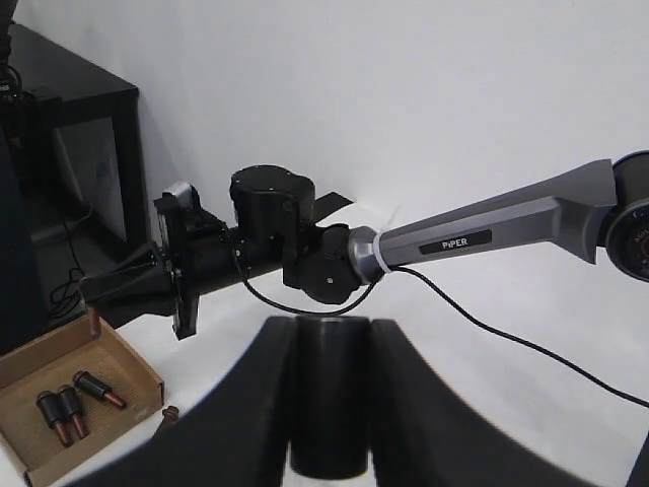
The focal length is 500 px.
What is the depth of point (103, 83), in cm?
143.6
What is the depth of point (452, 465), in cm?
6.3
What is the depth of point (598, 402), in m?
0.66
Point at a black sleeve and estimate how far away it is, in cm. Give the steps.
Position in the image: (327, 407)
Endpoints: (293, 398), (367, 399)
Apparent size = sqrt((367 - 293)**2 + (399 - 398)**2) = 74 px
Physical size ~ 1.6 cm
Depth = focal length * physical size / apparent size = 500 * 1.6 / 74 = 10.8 cm
